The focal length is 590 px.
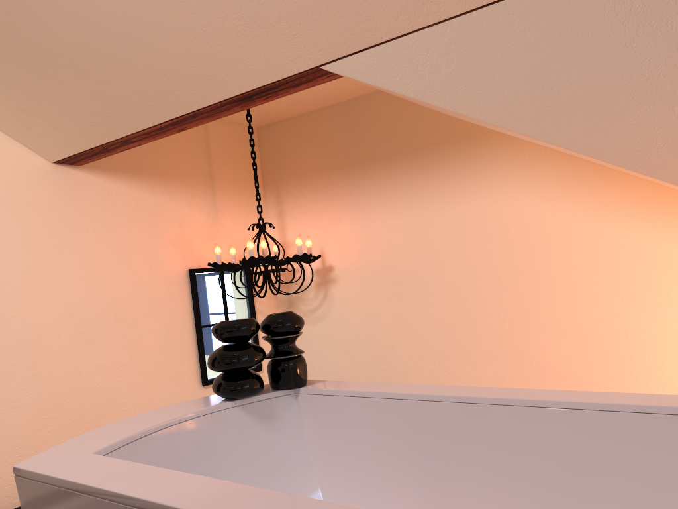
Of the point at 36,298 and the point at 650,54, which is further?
the point at 36,298

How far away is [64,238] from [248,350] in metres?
1.55

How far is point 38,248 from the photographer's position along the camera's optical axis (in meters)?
2.51

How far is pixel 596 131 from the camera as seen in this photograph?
4.94 ft

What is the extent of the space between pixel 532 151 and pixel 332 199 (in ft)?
3.79

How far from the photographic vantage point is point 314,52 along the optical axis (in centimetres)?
168

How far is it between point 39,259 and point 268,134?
5.33 feet

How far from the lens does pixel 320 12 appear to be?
1.55 metres

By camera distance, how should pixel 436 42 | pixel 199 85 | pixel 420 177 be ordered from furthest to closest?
1. pixel 420 177
2. pixel 199 85
3. pixel 436 42

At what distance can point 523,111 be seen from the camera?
155 centimetres

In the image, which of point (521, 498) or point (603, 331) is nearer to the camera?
point (521, 498)

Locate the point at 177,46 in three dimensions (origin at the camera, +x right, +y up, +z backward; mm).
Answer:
(-490, 699, -1775)

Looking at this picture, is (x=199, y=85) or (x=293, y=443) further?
(x=199, y=85)

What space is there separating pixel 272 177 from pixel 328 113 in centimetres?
55

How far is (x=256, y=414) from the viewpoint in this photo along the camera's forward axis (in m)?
1.51

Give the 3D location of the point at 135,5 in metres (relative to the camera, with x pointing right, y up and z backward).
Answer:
(-0.58, 0.77, -1.66)

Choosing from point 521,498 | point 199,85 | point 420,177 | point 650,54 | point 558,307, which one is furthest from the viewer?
point 420,177

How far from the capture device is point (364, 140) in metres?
3.23

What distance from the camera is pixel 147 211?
9.77 feet

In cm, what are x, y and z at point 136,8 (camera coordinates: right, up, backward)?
(-58, 77, -167)

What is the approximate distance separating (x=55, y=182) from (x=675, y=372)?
2.77 metres

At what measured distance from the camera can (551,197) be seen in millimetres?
2652

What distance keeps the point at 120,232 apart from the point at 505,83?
2009 mm
